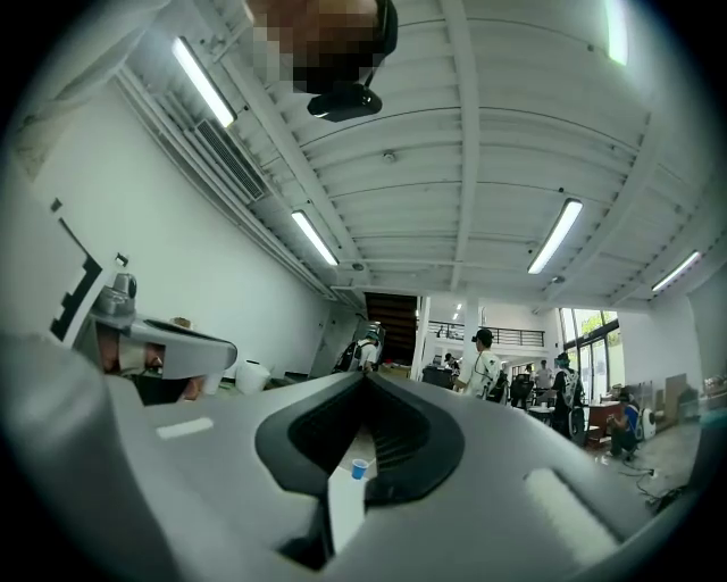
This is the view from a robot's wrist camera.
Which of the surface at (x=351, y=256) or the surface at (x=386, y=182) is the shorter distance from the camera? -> The surface at (x=386, y=182) is closest.
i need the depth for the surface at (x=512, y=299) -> The camera is 248 cm from the surface at (x=512, y=299).
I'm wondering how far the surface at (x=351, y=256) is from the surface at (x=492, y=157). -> It comes to 230 cm.
